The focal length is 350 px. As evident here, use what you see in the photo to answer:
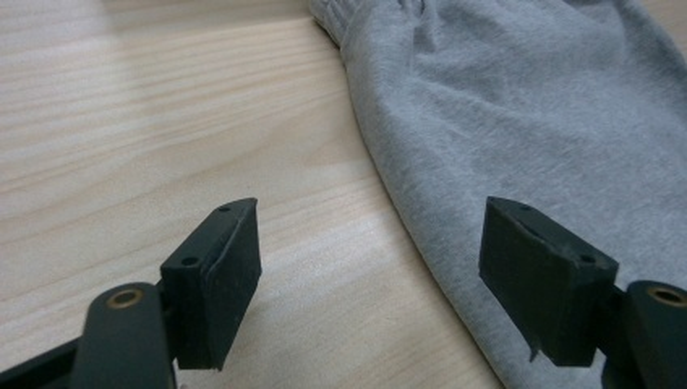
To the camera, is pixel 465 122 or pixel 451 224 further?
pixel 465 122

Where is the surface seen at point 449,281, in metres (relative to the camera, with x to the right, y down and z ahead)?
(0.038, 0.030, 0.122)

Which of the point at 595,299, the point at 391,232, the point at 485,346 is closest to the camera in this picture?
the point at 595,299

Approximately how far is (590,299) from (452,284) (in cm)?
6.0

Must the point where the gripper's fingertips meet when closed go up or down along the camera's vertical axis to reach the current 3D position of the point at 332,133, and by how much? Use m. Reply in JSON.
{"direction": "up", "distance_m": 0.034}

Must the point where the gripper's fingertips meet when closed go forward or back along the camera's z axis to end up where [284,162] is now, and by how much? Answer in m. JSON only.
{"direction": "forward", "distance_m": 0.034}

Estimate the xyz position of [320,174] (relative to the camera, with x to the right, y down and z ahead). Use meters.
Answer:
(-0.009, -0.008, 0.147)

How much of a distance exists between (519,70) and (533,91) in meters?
0.014

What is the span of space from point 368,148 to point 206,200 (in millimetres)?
71

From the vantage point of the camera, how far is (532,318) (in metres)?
0.072

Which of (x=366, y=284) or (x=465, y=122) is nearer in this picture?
(x=366, y=284)

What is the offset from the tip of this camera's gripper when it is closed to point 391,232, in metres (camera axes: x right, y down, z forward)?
(0.009, 0.009, 0.026)

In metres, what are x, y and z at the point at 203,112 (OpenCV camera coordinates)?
(-0.060, -0.035, 0.153)

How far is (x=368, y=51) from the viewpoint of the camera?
15.3 cm

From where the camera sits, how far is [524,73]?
17.1cm

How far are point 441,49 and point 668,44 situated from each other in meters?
0.146

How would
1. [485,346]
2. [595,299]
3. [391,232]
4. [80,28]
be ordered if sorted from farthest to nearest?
1. [80,28]
2. [391,232]
3. [485,346]
4. [595,299]

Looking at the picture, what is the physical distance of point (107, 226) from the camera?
119mm

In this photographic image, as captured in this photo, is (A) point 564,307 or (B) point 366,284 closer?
(A) point 564,307

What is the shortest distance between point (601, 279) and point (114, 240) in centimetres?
13.4

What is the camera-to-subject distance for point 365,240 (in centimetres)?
13.5

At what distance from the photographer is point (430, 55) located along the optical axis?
0.556ft

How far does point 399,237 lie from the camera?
13.8 centimetres

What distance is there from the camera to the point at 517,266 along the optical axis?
0.249 feet

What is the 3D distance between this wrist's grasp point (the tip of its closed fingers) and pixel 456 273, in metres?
0.034

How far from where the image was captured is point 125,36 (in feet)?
0.553

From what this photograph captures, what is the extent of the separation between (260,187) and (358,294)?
5.6 cm
